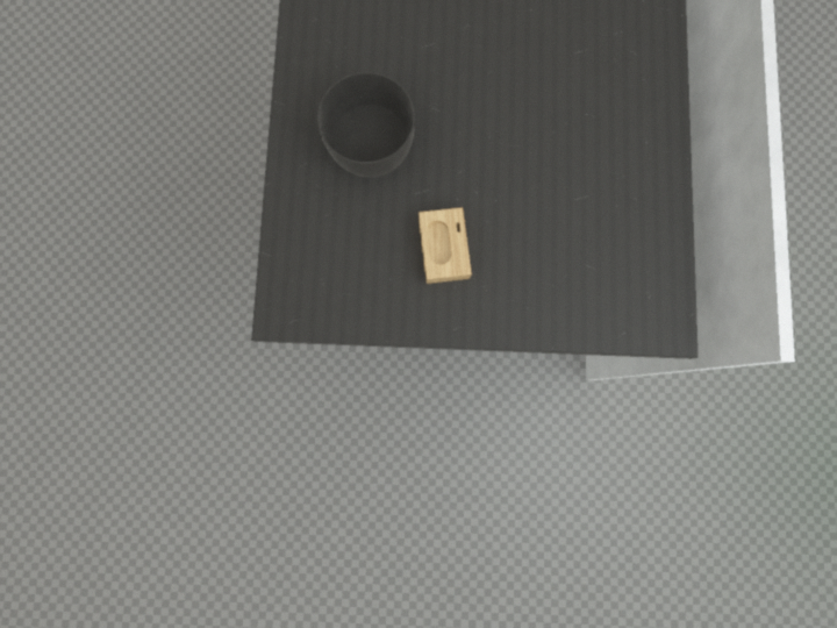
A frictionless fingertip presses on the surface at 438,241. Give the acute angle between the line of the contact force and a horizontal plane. 90°
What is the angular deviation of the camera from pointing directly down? 8°
